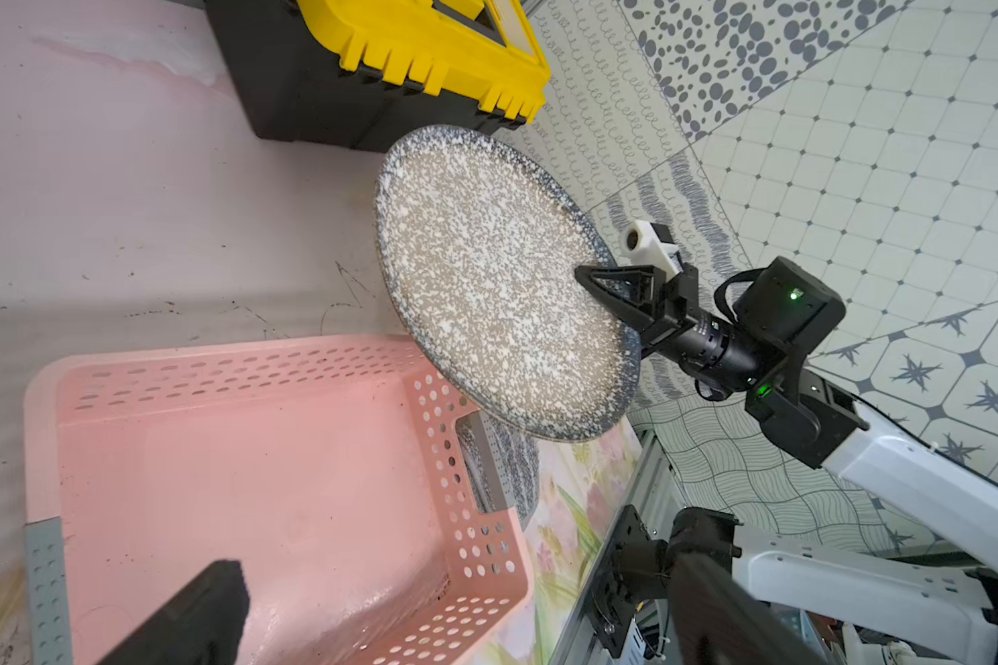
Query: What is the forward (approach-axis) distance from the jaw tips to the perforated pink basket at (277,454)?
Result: Around 0.197 m.
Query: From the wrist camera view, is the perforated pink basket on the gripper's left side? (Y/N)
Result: Y.
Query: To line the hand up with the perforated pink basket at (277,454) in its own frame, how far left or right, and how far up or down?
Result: 0.135 m to the left, then 0.141 m down.
